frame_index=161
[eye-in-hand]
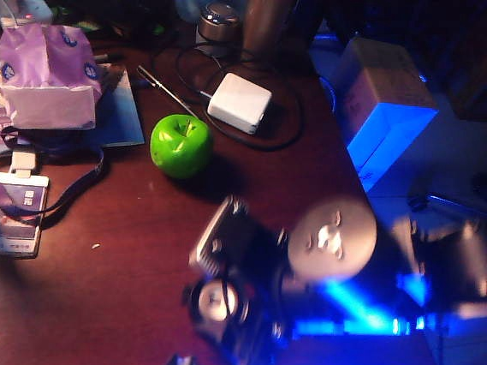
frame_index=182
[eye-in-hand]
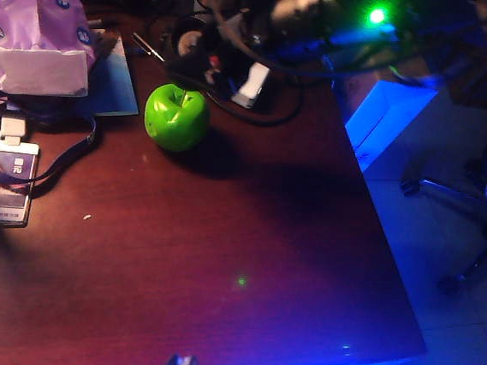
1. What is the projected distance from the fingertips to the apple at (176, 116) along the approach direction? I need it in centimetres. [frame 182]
38.0
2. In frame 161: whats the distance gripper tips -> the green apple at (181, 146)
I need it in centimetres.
38.7
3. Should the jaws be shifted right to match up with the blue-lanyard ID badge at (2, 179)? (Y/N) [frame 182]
N.
